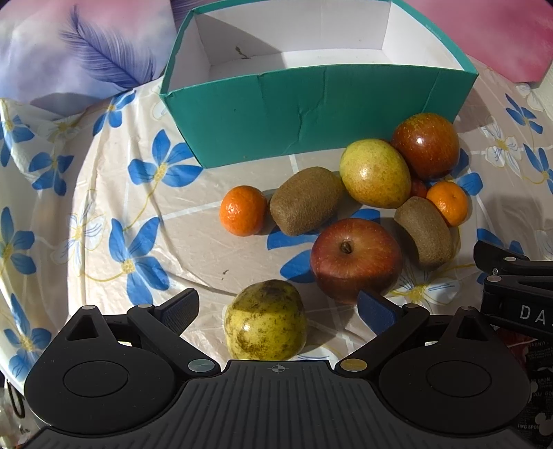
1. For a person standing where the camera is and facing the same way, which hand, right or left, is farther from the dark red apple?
left
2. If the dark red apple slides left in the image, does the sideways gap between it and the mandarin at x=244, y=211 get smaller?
yes
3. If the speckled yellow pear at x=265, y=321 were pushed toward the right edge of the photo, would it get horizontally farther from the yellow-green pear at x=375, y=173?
no
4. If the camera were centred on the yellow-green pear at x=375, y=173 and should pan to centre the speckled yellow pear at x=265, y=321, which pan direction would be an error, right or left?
right
